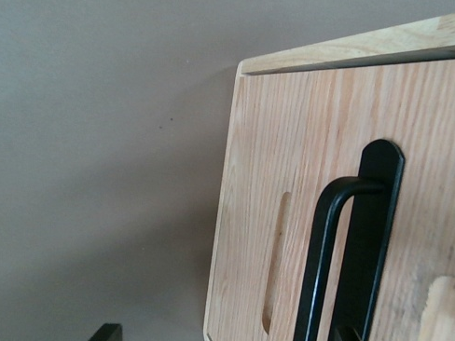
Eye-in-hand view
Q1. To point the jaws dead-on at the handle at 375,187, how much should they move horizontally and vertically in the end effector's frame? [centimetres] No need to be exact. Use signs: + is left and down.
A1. -7, -5

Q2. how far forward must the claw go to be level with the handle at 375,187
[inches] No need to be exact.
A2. 1

